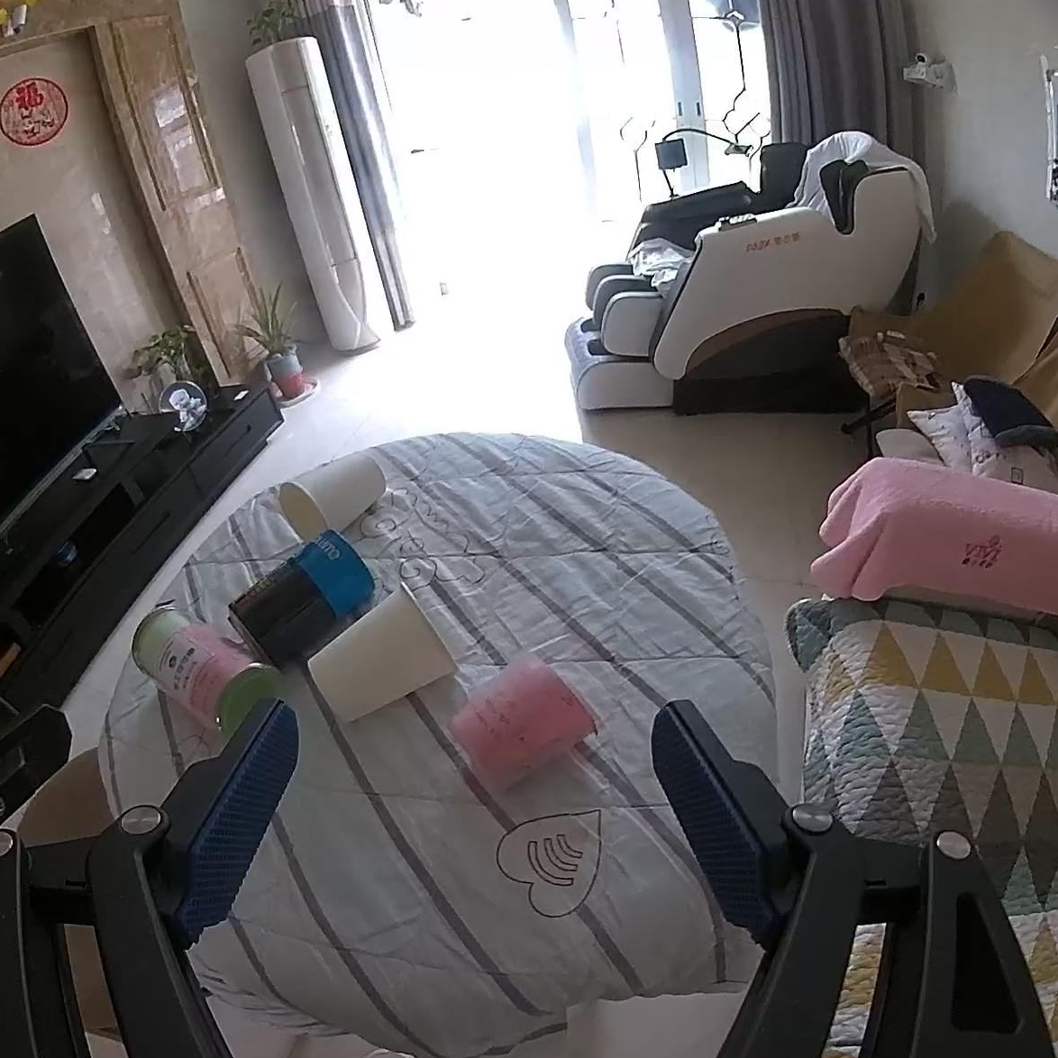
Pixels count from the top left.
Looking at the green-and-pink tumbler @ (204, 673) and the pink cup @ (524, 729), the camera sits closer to the pink cup.
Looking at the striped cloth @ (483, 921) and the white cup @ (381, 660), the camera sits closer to the striped cloth.
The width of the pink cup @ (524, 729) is 0.073 meters.
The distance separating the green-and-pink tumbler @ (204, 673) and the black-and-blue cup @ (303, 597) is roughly 0.097 meters.
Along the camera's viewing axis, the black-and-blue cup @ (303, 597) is 0.411 meters out.
